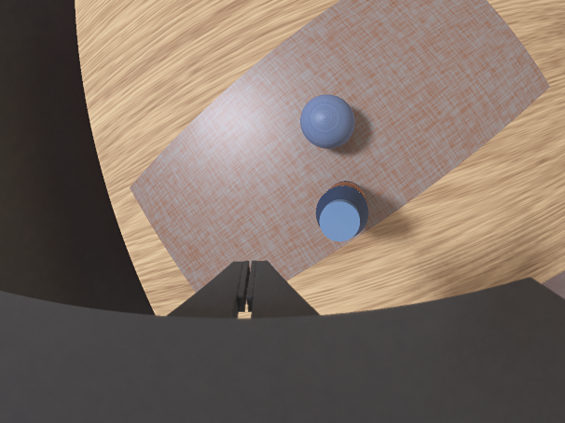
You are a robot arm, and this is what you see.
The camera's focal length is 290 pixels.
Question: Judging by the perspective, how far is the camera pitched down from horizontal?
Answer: 73°

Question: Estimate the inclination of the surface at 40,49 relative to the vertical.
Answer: 0°

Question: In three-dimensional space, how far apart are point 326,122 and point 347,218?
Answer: 4.0 inches

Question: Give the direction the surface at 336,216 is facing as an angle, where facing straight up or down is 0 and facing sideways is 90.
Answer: 0°

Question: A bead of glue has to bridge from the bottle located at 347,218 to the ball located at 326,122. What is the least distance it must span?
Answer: 1.4 inches

